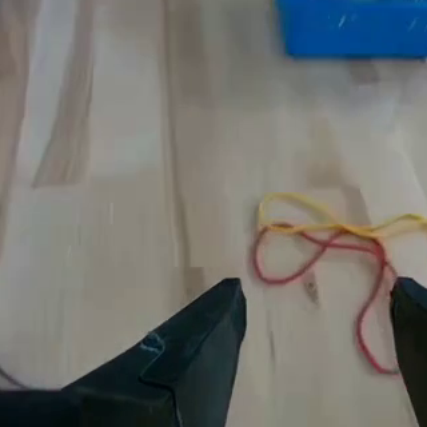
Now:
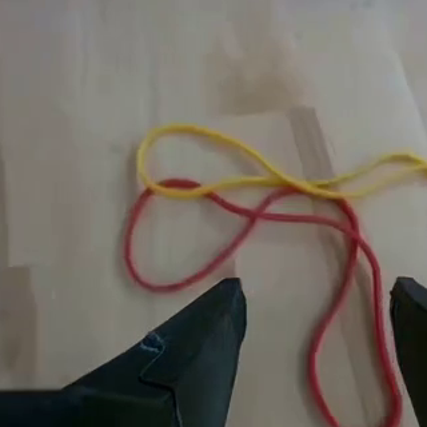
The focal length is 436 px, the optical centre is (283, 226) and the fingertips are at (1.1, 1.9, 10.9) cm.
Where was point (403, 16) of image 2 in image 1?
[412, 133]
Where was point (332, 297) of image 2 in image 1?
[371, 293]
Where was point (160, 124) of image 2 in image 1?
[270, 192]
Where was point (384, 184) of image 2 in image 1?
[401, 231]
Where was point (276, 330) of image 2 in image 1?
[338, 309]
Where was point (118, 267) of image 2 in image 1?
[249, 270]
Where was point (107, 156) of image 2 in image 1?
[242, 208]
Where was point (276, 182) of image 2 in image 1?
[337, 227]
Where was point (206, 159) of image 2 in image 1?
[297, 212]
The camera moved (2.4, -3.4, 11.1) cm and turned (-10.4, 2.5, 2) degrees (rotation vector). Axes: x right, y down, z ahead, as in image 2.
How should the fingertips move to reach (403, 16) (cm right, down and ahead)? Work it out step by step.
Same point in image 1: (412, 133)
Lens distortion: small
Without the rotation = (412, 133) rotated by (10.4, -2.5, -2) degrees = (394, 43)
Disparity in y = 43 − 16 = 27 px
Pixels from centre = 43 − 226 = -183 px
Depth = (focal length × move down − pixels from centre × move ahead) / disparity = (436 × (-3.4) − (-183) × 11.1) / 27 = (-1482.4 − (-2031.3)) / 27 = 548.9 / 27 = 20.3 cm
Right of the camera = (x − centre x) × depth / focal length = (403 − 283) × 20.3 / 436 = 5.6 cm
Down from the camera = (y − centre y) × depth / focal length = (16 − 226) × 20.3 / 436 = -9.8 cm
Offset = (right, down, depth) − fingertips = (5.6, -9.8, 20.3) − (1.1, 1.9, 10.9) = (4.5, -11.7, 9.4) cm
Is that point where the fingertips would close? no
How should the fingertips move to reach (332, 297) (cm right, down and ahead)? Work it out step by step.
Same point in image 1: (371, 293)
Lens distortion: small
Without the rotation = (371, 293) rotated by (10.4, -2.5, -2) degrees = (351, 210)
Disparity in y = 210 − 297 = -87 px
Pixels from centre = 210 − 226 = -16 px
Depth = (focal length × move down − pixels from centre × move ahead) / disparity = (436 × (-3.4) − (-16) × 11.1) / (-87) = (-1482.4 − (-177.6)) / (-87) = -1304.8 / (-87) = 15.0 cm
Right of the camera = (x − centre x) × depth / focal length = (332 − 283) × 15.0 / 436 = 1.7 cm
Down from the camera = (y − centre y) × depth / focal length = (297 − 226) × 15.0 / 436 = 2.4 cm
Offset = (right, down, depth) − fingertips = (1.7, 2.4, 15.0) − (1.1, 1.9, 10.9) = (0.6, 0.5, 4.1) cm
Is that point where the fingertips would close? no
